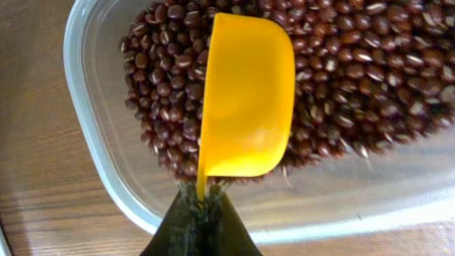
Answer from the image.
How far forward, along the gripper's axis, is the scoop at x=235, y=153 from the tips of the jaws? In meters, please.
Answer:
0.008 meters
